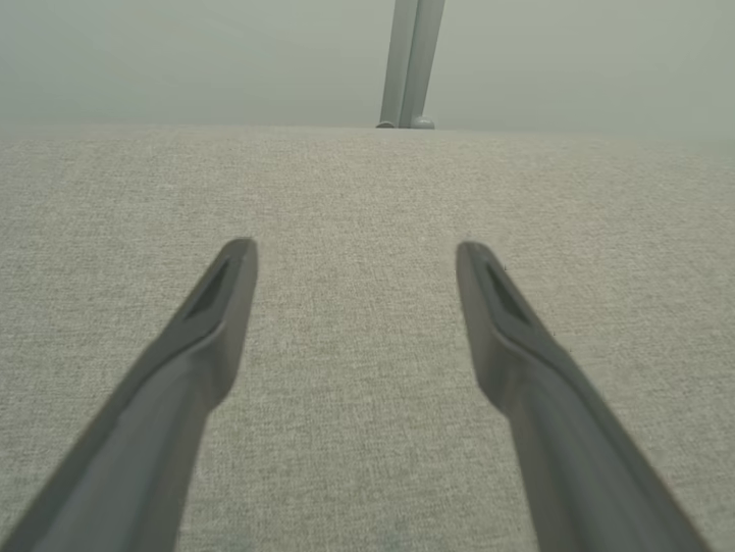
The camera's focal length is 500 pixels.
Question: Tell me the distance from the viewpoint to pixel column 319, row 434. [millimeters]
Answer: 187 mm

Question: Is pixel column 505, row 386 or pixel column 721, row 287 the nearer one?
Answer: Pixel column 505, row 386

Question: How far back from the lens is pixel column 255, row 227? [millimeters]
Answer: 272 mm

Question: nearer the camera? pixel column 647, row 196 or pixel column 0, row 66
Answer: Pixel column 647, row 196

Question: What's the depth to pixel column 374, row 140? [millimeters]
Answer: 398 mm

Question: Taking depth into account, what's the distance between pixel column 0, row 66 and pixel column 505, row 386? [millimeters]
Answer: 743 mm

